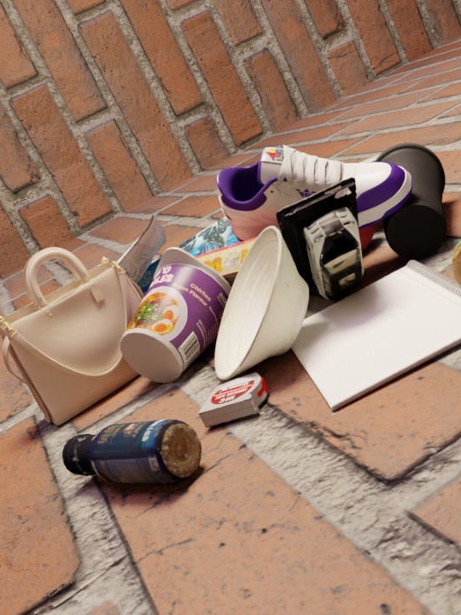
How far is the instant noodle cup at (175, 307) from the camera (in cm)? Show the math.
Opposite edges: (205, 264), (149, 379)
Real span ≈ 15.8 cm
Span in pixels = √((205 − 149)² + (379 − 264)²) = 128 px
Focal length ≈ 780 px
Distance = focal length × real span / span in pixels = 780 × 15.8 / 128 = 96.3 cm
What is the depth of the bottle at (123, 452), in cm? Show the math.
Opposite edges: (63, 451), (201, 451)
Real span ≈ 12.9 cm
Span in pixels = 201 − 63 = 138 px
Distance = focal length × real span / span in pixels = 780 × 12.9 / 138 = 72.9 cm
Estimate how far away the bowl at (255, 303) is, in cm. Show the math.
Opposite edges: (280, 230), (220, 380)
Real span ≈ 17.7 cm
Span in pixels = √((280 − 220)² + (380 − 230)²) = 162 px
Distance = focal length × real span / span in pixels = 780 × 17.7 / 162 = 85.2 cm
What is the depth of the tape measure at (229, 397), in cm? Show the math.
Opposite edges: (198, 412), (267, 389)
Real span ≈ 7.2 cm
Span in pixels = √((267 − 198)² + (412 − 389)²) = 73 px
Distance = focal length × real span / span in pixels = 780 × 7.2 / 73 = 76.9 cm
